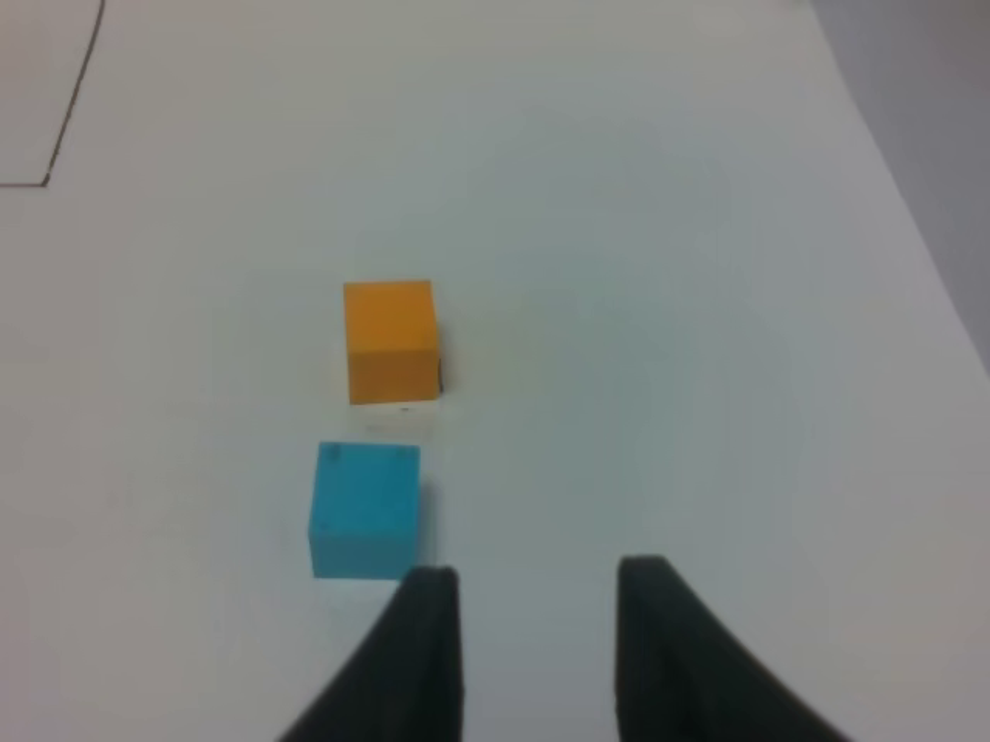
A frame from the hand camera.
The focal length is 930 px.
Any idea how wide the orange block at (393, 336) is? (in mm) 39
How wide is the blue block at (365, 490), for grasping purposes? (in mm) 40
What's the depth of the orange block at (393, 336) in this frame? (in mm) 406
